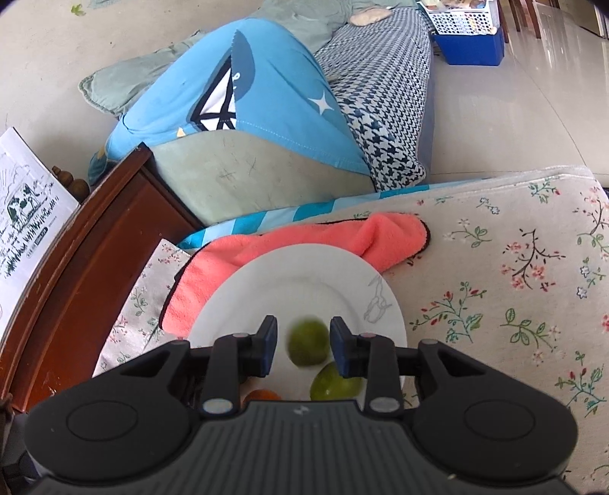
Which one is more distant from the lens: the surface at (174, 121) or the surface at (250, 348)? Answer: the surface at (174, 121)
Which one is more distant from the lens: the surface at (481, 265) or the surface at (176, 235)? Answer: the surface at (176, 235)
Which one is more distant from the lens: the surface at (164, 46) or the surface at (113, 189)? Answer: the surface at (164, 46)
What's the camera depth reading for the surface at (208, 134), in mm? No need to be exact. Answer: roughly 316 mm
